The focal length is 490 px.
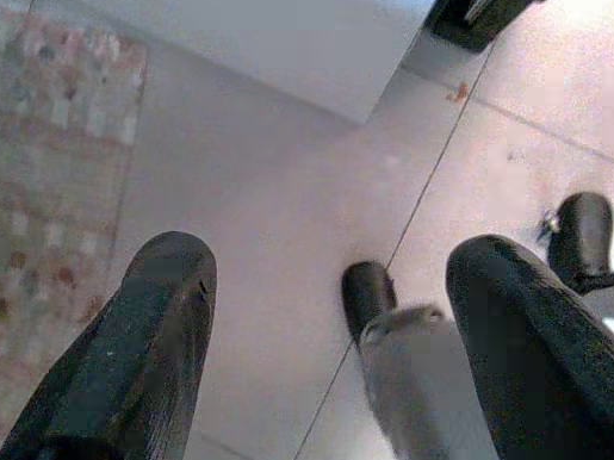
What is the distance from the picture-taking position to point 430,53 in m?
0.609

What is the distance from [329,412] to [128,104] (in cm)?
49.6

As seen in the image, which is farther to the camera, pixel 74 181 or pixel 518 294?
pixel 74 181

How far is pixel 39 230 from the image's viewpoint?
66.2 centimetres

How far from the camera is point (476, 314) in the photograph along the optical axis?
94mm

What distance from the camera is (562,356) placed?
0.064 meters

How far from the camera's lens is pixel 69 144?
649mm

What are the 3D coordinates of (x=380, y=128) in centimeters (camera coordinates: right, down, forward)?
(9.5, -12.9, 61.9)

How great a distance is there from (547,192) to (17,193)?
2.317ft

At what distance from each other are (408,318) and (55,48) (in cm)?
59.9

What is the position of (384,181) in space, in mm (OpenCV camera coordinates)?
(101, -61, 626)

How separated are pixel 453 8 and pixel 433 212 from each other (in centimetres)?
23.9

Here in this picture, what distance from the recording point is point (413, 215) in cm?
62.8

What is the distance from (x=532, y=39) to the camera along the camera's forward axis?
1.984 feet

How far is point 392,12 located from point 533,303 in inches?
8.97

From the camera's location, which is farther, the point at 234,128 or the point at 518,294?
the point at 234,128

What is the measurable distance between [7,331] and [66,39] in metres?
0.411

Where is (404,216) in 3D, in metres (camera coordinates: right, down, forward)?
(0.128, -0.017, 0.629)

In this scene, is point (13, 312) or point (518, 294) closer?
point (518, 294)

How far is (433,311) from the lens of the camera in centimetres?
29.0

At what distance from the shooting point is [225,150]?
636 millimetres
